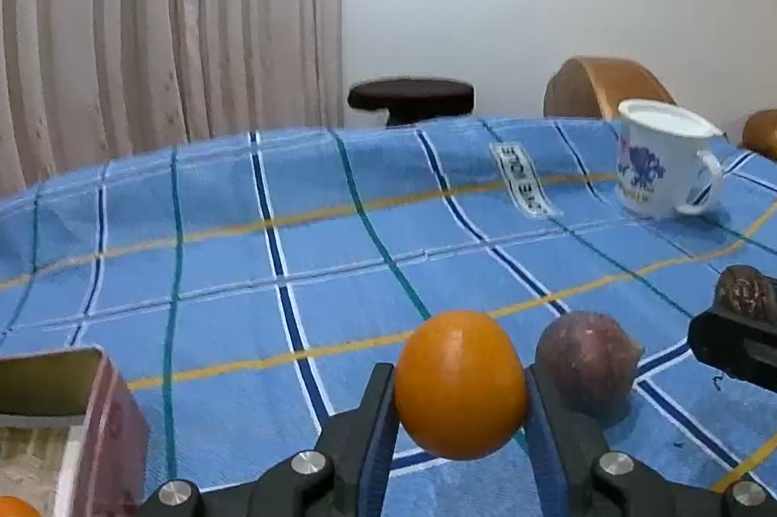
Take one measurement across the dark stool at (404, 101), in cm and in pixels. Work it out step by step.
Physical span ≈ 59.4 cm
Opposite edges: (347, 101), (473, 101)
Span in pixels = 473 − 347 = 126 px
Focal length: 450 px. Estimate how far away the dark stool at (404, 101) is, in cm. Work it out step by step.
Distance from the camera = focal length × physical span ÷ span in pixels = 450 × 59.4 ÷ 126 = 212.1 cm
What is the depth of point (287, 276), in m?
0.295
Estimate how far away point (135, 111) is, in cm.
105.9
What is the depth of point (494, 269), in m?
0.314
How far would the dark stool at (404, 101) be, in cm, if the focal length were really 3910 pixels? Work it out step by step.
Distance from the camera = focal length × physical span ÷ span in pixels = 3910 × 59.4 ÷ 126 = 1843.3 cm
